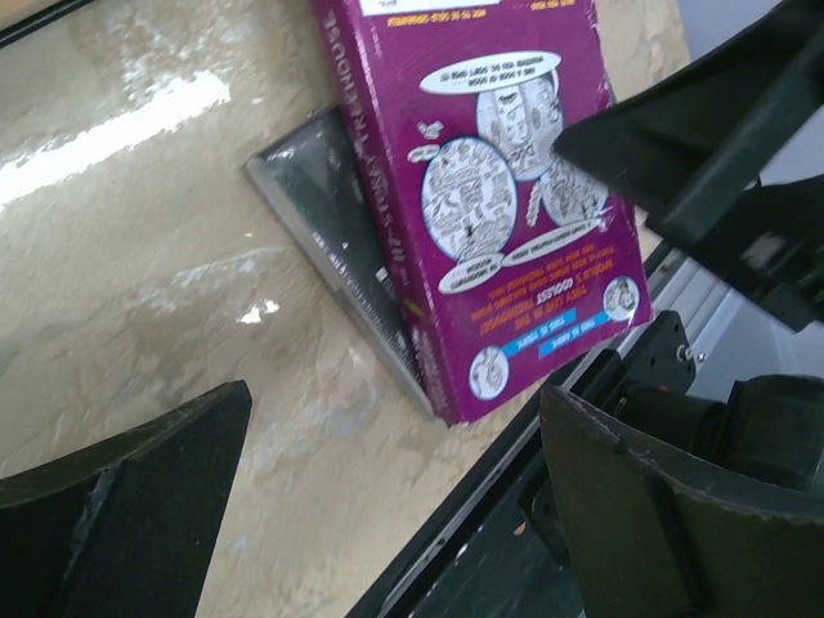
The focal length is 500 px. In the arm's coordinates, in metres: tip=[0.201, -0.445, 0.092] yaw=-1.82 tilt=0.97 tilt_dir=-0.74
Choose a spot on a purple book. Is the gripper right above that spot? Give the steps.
Purple book: pixel (513, 256)
Spot straight below the gripper: (289, 365)
Error right in the picture ~ 0.084 m
Error up in the picture ~ 0.048 m
Picture right, in the arm's axes = (cos(yaw), sin(yaw)) = (cos(-1.82), sin(-1.82)) = (-0.247, -0.969)
Picture up, in the arm's axes = (-sin(yaw), cos(yaw)) = (0.969, -0.247)
Move = error right * picture right + error up * picture up = 0.084 * (-0.247, -0.969) + 0.048 * (0.969, -0.247) = (0.026, -0.093) m
New position = tip + move = (0.201, -0.445) + (0.026, -0.093) = (0.227, -0.538) m
Distance to move = sqrt(0.026**2 + (-0.093)**2) = 0.097 m
Lined up (within 0.02 m)? 0.097 >= 0.02, so no
